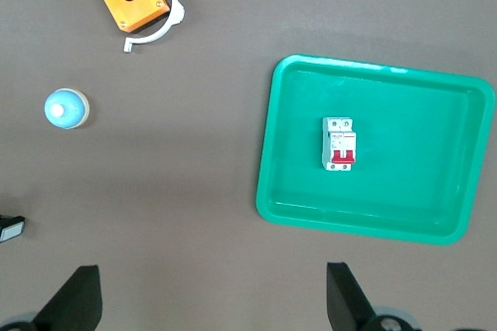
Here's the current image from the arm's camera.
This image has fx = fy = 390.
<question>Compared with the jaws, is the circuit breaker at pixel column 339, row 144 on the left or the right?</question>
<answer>right</answer>
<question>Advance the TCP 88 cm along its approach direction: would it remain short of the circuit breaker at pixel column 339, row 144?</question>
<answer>Nope.</answer>
